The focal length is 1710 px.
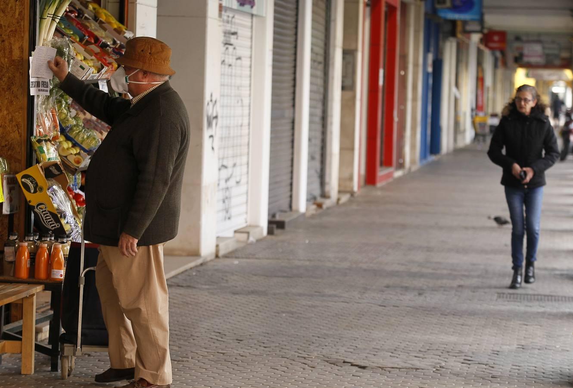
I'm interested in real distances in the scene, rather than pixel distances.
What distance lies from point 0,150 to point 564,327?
15.0 ft

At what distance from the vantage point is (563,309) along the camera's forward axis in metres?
13.9

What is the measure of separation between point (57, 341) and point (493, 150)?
670cm

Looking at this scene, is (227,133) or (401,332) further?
(227,133)

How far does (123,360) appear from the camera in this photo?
9246 millimetres

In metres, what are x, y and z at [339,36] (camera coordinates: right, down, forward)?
(0.82, -2.44, 26.64)

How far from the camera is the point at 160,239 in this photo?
338 inches

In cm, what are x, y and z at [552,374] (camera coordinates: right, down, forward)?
(160, 109, 1031)

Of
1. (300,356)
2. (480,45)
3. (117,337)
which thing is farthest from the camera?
(480,45)

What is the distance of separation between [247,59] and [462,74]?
144ft

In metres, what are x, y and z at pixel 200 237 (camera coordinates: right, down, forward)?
(-0.83, 0.42, 16.52)

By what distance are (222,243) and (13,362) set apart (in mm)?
7744

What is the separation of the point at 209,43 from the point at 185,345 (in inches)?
211

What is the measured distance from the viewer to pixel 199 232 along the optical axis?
1646cm

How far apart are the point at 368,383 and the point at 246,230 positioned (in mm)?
9852

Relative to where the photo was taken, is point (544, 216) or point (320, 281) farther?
point (544, 216)

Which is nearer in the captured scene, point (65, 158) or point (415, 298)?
point (65, 158)

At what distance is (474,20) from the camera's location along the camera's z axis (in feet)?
146

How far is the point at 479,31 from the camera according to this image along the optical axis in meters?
49.7

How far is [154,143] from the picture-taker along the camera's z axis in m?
8.26

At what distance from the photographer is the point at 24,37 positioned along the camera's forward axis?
34.1 feet

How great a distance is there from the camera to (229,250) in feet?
59.6

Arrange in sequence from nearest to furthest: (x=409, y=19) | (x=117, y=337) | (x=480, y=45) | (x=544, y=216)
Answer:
(x=117, y=337) → (x=544, y=216) → (x=409, y=19) → (x=480, y=45)
